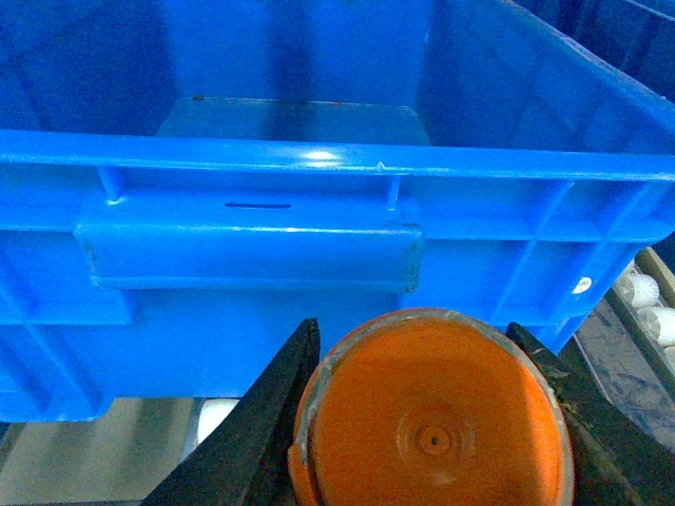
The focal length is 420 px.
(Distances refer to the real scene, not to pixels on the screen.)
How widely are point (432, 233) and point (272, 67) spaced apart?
0.430 meters

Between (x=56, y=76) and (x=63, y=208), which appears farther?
(x=56, y=76)

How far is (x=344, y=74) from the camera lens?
498 mm

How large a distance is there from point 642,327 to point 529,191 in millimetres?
246

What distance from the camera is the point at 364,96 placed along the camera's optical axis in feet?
1.691

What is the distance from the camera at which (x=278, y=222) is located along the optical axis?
0.128 meters

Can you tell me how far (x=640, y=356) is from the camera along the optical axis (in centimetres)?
28.9

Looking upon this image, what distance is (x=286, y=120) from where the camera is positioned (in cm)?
48.6

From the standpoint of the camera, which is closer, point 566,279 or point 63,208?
point 63,208

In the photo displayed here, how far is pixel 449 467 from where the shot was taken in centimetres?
6.3

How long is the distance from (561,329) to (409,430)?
160 millimetres

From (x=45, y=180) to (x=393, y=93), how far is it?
0.453m

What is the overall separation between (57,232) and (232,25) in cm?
41.3

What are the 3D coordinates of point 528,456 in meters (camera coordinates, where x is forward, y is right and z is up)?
(0.063, 0.028, -0.029)

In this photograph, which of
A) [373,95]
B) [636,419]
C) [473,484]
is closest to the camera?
[473,484]

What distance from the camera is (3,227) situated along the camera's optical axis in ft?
0.417

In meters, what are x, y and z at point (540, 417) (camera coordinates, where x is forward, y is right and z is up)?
(0.066, 0.031, -0.024)

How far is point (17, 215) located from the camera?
129mm

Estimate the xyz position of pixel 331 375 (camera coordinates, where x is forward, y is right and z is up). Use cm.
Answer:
(6.9, -0.2, -1.8)

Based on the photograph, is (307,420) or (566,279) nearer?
(307,420)

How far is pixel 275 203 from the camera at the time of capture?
129mm

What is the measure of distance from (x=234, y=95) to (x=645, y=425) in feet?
1.662

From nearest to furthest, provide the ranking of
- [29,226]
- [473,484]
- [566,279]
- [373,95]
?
[473,484], [29,226], [566,279], [373,95]
